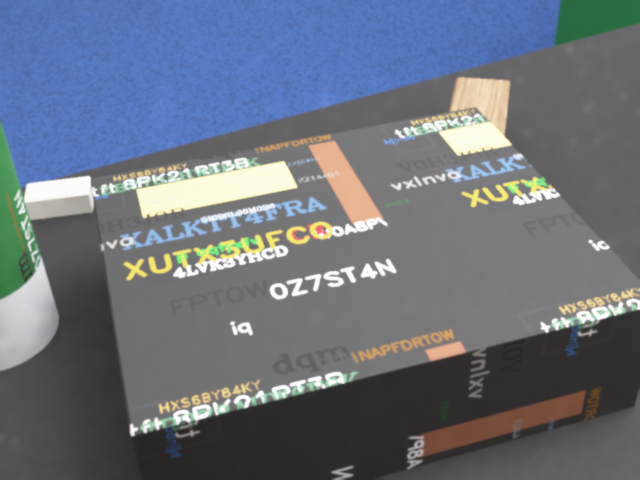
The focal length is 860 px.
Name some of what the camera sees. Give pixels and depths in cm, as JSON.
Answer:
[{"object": "box", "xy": [358, 304], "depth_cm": 34.4}]

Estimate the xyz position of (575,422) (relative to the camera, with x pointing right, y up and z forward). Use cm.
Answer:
(10.9, -7.8, 36.8)

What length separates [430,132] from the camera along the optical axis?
449mm

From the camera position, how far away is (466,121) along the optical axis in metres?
0.457

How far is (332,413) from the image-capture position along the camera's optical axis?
0.319m

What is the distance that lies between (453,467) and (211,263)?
0.132 metres

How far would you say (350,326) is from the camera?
33.4cm

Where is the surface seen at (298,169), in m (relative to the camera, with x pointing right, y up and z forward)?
(-0.011, 0.035, 0.425)

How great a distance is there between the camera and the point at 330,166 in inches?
16.79

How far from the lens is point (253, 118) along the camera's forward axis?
2367mm

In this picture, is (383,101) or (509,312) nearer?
(509,312)

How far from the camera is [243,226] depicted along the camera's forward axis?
389 mm

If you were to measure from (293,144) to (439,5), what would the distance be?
2.649m

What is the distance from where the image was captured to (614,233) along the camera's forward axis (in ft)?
1.557

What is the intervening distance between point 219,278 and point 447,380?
103 millimetres

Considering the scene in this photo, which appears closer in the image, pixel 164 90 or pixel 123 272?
pixel 123 272

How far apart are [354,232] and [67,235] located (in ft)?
0.640

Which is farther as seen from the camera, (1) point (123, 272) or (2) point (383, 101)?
(2) point (383, 101)
